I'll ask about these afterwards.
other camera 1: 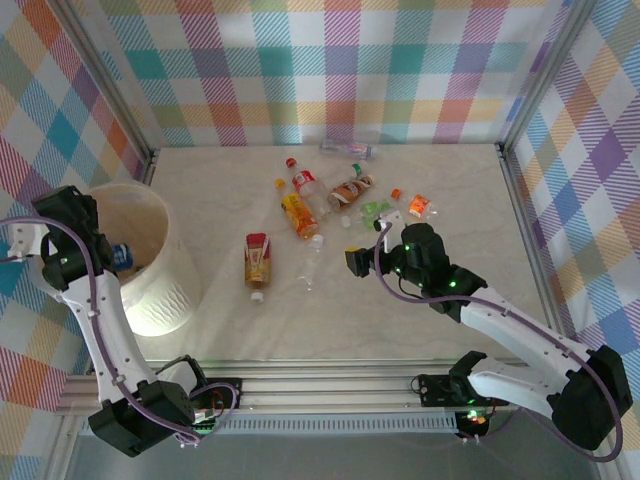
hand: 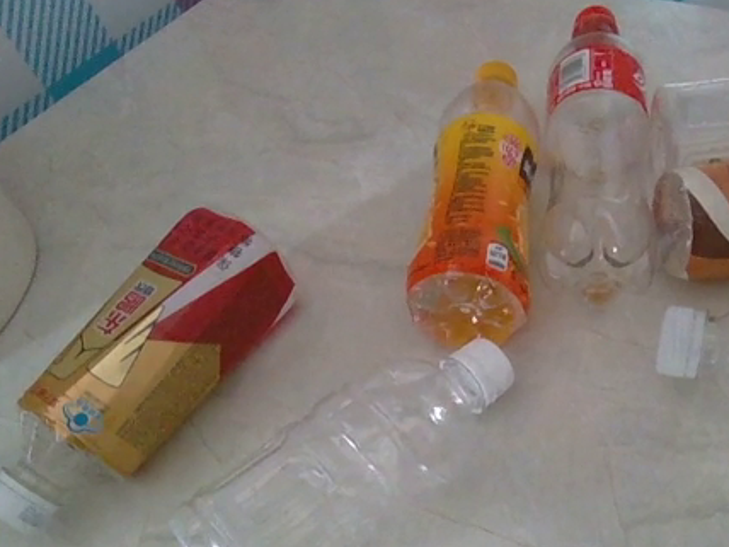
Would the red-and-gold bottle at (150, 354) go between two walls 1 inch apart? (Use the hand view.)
No
